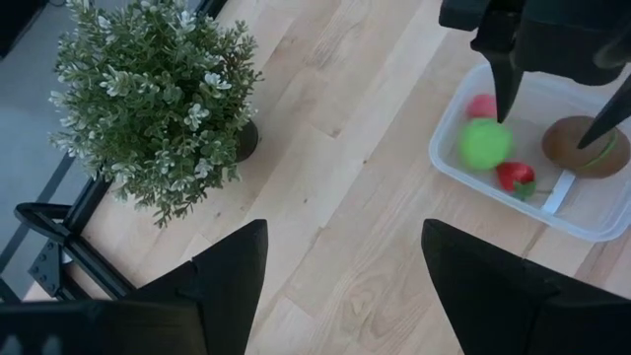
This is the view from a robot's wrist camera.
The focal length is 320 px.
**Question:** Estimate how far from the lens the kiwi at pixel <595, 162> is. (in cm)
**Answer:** Approximately 28.1 centimeters.

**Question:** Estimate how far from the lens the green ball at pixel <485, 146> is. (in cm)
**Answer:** Approximately 30.9 centimeters.

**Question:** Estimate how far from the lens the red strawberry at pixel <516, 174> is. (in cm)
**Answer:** Approximately 30.9 centimeters.

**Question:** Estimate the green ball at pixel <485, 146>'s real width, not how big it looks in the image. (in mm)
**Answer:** Maybe 53 millimeters.

